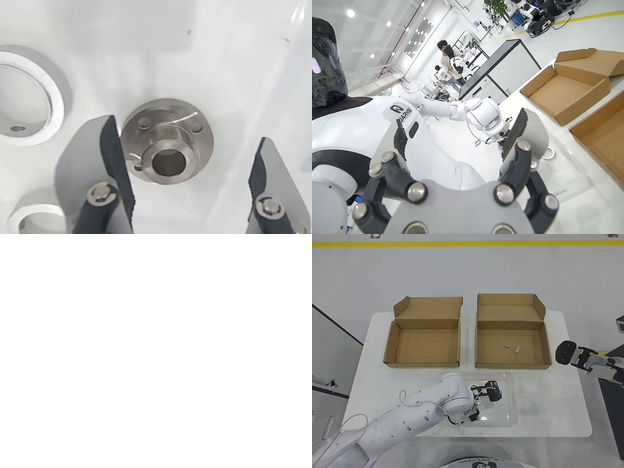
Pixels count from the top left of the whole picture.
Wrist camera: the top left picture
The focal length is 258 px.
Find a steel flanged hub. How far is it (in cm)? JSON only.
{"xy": [166, 147], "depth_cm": 13.9}
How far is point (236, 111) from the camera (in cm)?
15.6
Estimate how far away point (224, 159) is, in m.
0.173
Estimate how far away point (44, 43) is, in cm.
12.4
